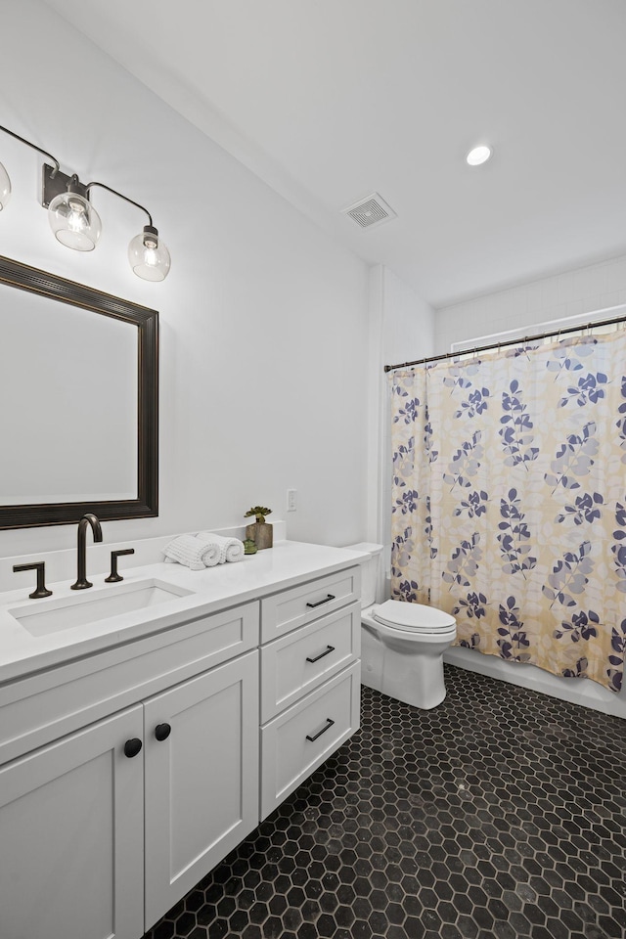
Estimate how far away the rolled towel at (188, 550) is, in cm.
147.7
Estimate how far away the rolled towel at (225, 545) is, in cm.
155.7
